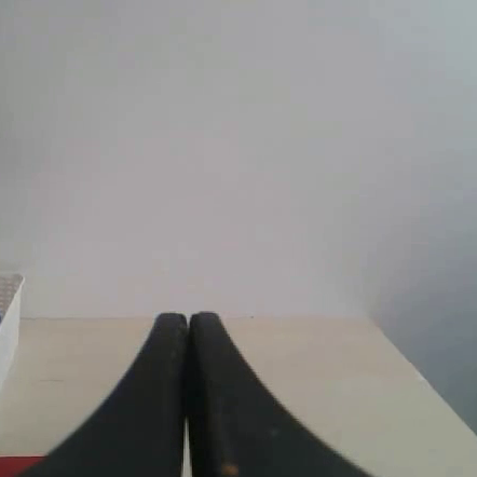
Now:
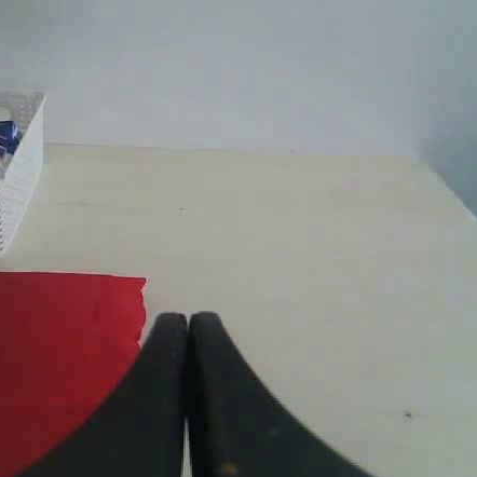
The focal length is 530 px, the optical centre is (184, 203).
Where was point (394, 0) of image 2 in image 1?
[324, 188]
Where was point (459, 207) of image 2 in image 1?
[406, 367]
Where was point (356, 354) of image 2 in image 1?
out of view
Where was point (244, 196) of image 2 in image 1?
hidden
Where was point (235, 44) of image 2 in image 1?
[194, 226]
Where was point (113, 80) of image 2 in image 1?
[86, 259]
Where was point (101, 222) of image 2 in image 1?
[73, 398]
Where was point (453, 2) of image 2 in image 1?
[373, 189]
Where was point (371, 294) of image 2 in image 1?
hidden
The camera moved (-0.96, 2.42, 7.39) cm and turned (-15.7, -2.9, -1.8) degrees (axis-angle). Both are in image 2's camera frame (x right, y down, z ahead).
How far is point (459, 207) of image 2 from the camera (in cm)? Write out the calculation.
In image 1: (406, 367)
Lens distortion: small
With the camera's turn undone = (406, 367) rotated by (15.7, 2.9, 1.8) degrees = (424, 226)
Disparity in x = 424 - 459 = -35 px
Pixels from centre = 424 - 184 = 240 px
Depth = (focal length * move right - pixels from centre * move ahead) / disparity = (530 * (-0.96) - 240 * 7.39) / (-35) = (-508.8 - 1773.6) / (-35) = -2282.4 / (-35) = 65.2 cm
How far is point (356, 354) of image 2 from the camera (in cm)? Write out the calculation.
In image 1: out of view, so can't triangulate
Depth: about 44.8 cm
